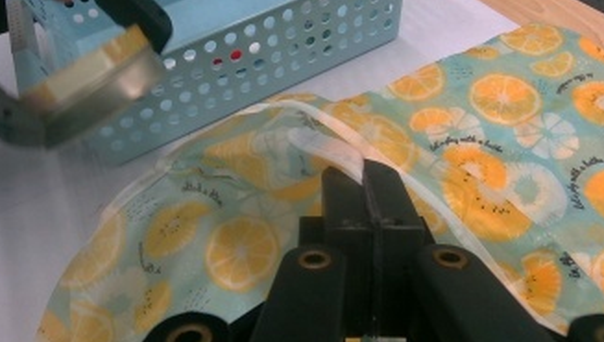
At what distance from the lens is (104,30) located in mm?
425

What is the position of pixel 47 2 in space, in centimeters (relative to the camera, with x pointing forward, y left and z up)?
(37.9, 23.5, 15.5)

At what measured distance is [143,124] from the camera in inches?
11.63

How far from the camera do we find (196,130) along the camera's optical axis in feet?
1.069

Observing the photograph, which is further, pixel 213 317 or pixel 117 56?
pixel 117 56

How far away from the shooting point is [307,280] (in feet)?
0.226

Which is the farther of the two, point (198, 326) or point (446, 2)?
point (446, 2)

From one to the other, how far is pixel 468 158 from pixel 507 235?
0.220 ft

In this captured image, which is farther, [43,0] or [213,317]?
[43,0]

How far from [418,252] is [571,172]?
235 mm

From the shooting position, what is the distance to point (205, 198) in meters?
0.219

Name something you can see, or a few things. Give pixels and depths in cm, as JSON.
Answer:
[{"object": "basket", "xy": [300, 34], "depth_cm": 30.0}, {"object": "tin", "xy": [96, 76], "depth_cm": 16.1}]

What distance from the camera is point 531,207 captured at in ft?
0.801

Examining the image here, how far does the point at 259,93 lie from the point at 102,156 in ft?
0.415

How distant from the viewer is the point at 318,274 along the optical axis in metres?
0.070

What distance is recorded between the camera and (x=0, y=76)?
0.406 m

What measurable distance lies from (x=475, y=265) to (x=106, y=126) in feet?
0.908

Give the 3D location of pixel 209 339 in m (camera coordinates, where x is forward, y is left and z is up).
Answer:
(0.059, 0.013, -0.025)
